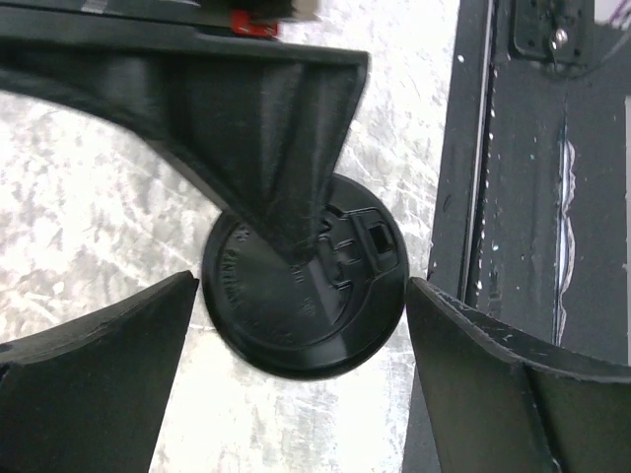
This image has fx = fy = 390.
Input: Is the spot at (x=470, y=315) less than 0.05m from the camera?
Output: No.
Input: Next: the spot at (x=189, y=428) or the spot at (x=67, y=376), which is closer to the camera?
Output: spot at (x=67, y=376)
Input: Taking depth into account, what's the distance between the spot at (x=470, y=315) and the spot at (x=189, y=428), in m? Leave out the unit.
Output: 0.222
